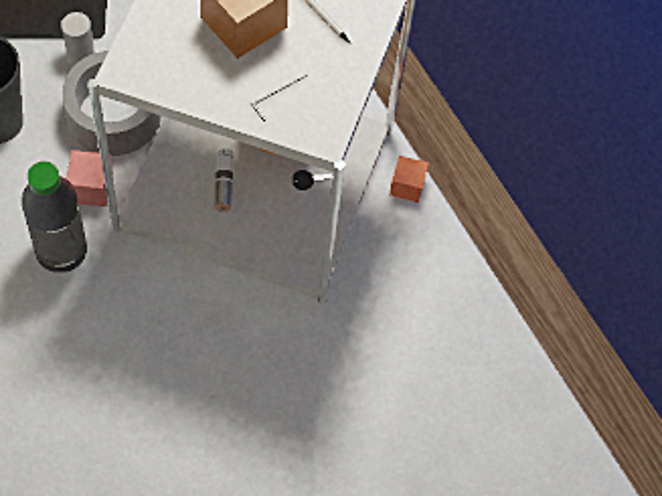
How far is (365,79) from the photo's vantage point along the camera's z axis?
49.52 inches

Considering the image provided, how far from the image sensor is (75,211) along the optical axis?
1387mm

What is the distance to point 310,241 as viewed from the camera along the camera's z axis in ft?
4.860

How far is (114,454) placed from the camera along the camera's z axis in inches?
54.65

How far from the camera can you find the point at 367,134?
60.64 inches

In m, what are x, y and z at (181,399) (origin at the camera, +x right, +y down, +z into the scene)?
(-0.146, 0.149, 1.417)

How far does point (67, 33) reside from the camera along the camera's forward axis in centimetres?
152.1

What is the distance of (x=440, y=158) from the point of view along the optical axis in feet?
7.605

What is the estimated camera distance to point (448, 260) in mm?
1500

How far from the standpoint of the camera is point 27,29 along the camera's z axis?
158.6 centimetres
